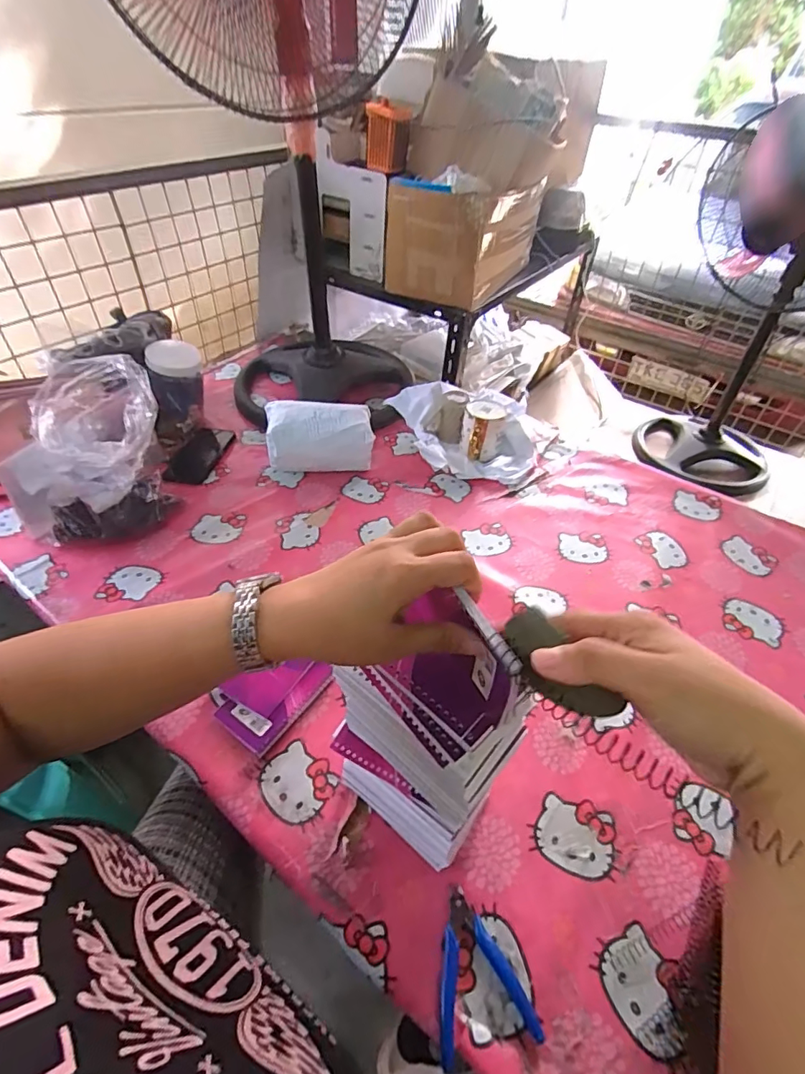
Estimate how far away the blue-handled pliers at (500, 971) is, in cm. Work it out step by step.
Opposite edges: (457, 890), (446, 1073)
Physical span across the line of sight ≈ 16.4 cm
Span in pixels = √((457 - 446)² + (1073 - 890)²) = 183 px
Focal length ≈ 500 px
Depth = focal length × physical span / span in pixels = 500 × 16.4 / 183 = 44.8 cm
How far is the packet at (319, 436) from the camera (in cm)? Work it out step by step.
Opposite edges: (265, 436), (375, 436)
Physical span across the line of sight ≈ 20.4 cm
Span in pixels = 375 - 265 = 110 px
Depth = focal length × physical span / span in pixels = 500 × 20.4 / 110 = 92.7 cm
